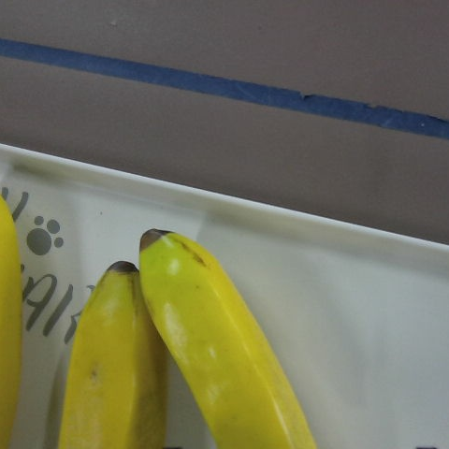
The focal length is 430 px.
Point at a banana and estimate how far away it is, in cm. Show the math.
Pixel: (216, 341)
Endpoints: (178, 366), (258, 325)
Span in the image = sqrt((258 - 178)^2 + (366 - 325)^2) = 90 px
Physical span ≈ 3.3 cm
Distance from the camera = focal length * physical span / span in the image = 430 * 3.3 / 90 = 15.8 cm
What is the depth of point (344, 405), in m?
0.183
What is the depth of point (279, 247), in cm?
19.7
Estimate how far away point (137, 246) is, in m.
0.206
